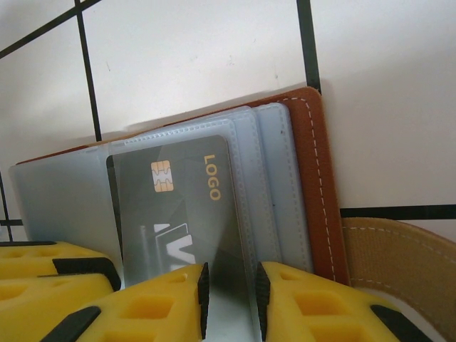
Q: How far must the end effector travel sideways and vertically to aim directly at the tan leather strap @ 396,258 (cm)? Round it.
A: 5 to the right and 2 up
